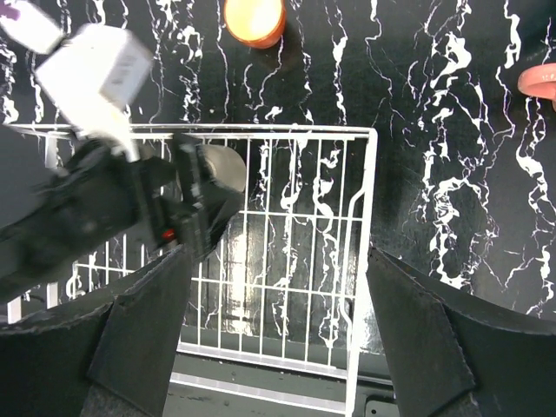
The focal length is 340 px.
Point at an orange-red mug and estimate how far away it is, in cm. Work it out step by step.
Position in the image: (254, 19)
Edge pixels: (225, 24), (284, 24)
Span in pixels = 284 - 225 = 59 px
Real span ≈ 6.2 cm
Distance = focal length × real span / span in pixels = 340 × 6.2 / 59 = 35.7 cm
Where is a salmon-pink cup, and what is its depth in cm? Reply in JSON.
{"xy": [539, 81], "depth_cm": 27.7}
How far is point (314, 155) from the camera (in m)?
0.40
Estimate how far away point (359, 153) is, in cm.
39.2
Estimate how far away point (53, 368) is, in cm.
6.1
